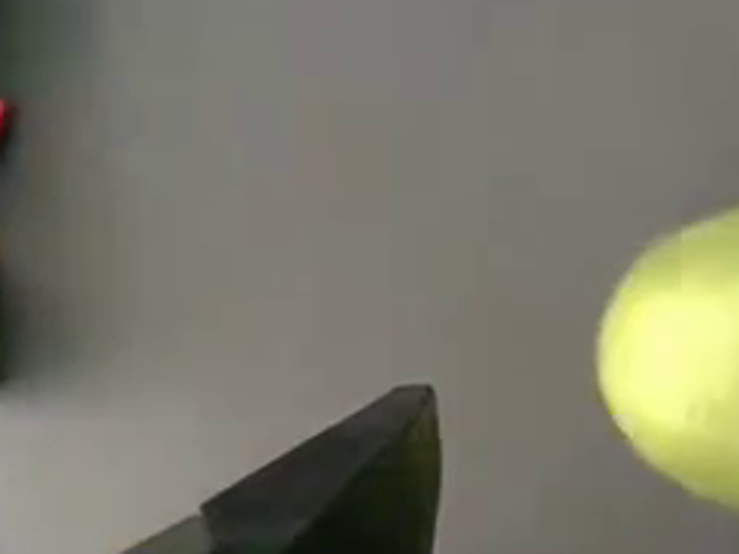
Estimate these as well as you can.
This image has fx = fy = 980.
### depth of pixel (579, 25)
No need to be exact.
approximately 18 cm

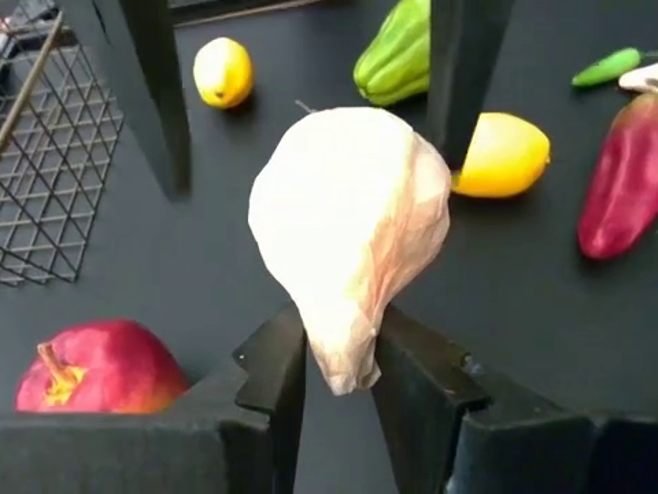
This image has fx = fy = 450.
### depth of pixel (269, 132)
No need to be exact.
approximately 37 cm

